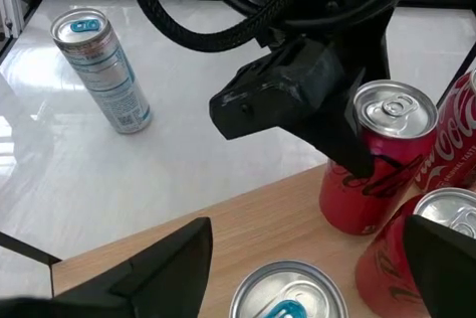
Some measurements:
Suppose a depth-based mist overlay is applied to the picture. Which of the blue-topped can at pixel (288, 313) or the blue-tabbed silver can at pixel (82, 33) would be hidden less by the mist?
the blue-topped can

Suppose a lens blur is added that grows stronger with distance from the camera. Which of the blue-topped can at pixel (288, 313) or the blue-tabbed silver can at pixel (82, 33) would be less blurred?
the blue-topped can

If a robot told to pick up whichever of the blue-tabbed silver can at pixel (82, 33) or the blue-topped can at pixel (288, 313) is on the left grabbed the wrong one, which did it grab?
the blue-topped can

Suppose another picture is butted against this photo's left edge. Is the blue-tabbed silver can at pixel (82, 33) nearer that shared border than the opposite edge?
yes

